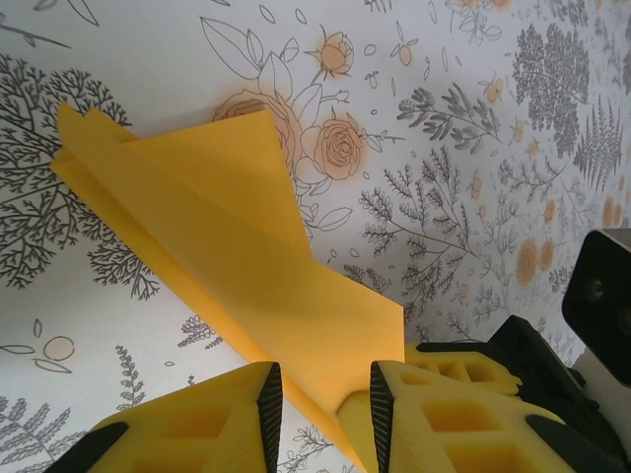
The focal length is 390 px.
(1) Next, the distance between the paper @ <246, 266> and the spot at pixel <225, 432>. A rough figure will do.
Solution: About 6 centimetres.
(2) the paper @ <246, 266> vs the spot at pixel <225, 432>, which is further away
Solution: The paper @ <246, 266>.
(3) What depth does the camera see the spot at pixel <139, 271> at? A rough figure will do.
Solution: About 12 centimetres.
